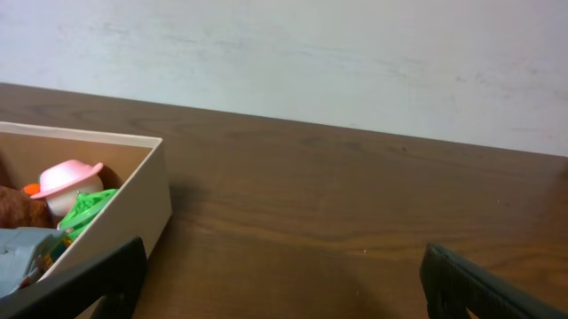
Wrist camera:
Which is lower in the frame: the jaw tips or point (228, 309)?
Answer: point (228, 309)
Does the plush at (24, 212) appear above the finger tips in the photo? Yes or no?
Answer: yes
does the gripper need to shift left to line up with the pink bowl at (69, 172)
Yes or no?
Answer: yes
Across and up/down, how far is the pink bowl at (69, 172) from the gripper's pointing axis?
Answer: left 0.20 m; down 0.05 m
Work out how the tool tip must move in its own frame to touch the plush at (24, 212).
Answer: left 0.22 m; down 0.07 m; forward 0.13 m
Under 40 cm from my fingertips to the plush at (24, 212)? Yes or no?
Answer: yes
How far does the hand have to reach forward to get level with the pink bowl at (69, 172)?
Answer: 0.17 m
